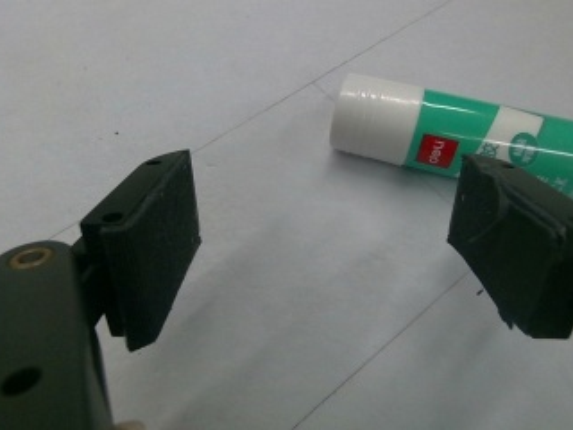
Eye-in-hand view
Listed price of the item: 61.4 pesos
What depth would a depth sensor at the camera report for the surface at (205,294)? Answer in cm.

12.1 centimeters

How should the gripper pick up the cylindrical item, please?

Grip gently around its middle.

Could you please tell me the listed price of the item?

The listed price of the item is 61.4 pesos.

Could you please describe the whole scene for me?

A glue stick with a white cap and a green and white label lies on its side on a pale surface marked with thin lines. Two dark gripper fingers reach in from the left and right edges, and the one on the right overlaps part of the glue stick.

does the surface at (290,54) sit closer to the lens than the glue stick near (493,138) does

No

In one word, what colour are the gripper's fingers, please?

Black

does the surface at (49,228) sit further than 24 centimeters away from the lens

No

